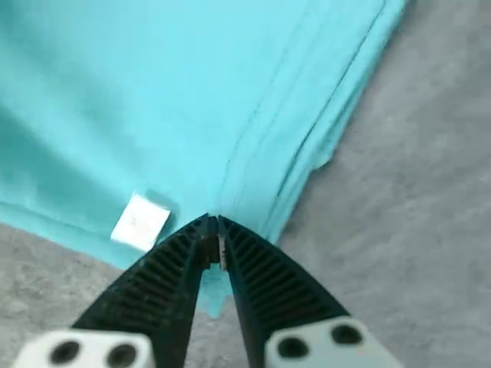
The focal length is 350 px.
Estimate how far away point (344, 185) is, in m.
0.149
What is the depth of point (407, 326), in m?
0.178
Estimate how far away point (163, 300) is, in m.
0.089
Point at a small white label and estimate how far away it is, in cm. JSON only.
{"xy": [140, 222], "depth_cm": 14.7}
